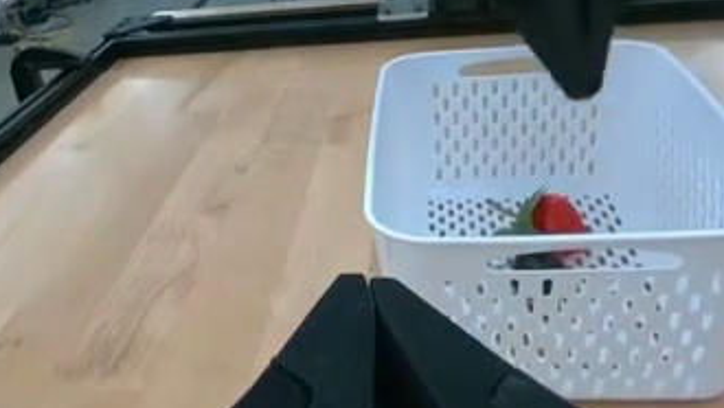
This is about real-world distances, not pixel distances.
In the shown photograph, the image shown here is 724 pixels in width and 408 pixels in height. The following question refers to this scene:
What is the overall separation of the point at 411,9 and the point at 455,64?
0.33m

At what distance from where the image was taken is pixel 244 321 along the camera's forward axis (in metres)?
0.34

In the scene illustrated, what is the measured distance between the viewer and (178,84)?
2.068 ft

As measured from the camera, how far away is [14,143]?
0.54 meters

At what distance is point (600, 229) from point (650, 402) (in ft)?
0.37

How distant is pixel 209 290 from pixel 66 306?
0.247ft

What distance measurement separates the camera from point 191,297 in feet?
1.18

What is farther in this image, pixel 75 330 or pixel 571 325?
pixel 75 330

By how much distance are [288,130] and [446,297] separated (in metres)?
0.31

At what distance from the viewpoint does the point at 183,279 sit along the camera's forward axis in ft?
1.22

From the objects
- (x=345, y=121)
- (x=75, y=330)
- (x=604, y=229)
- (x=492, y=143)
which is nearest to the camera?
(x=75, y=330)

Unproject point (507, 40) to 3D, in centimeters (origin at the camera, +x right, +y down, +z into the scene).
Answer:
(13.2, -15.0, 65.7)

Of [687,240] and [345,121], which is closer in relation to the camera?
[687,240]

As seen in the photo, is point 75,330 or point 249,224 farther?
point 249,224

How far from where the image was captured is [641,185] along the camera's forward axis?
0.38 meters

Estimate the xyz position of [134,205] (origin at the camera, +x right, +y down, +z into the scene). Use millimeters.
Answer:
(-146, 1, 447)

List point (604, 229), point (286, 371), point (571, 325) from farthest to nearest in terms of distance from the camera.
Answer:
point (604, 229) > point (571, 325) > point (286, 371)

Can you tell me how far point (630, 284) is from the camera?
0.24 m

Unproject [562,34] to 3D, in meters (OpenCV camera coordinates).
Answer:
(0.071, -0.061, 0.259)

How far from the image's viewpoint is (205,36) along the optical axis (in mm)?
709

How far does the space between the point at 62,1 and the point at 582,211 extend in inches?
155.13

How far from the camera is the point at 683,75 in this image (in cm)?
33.8
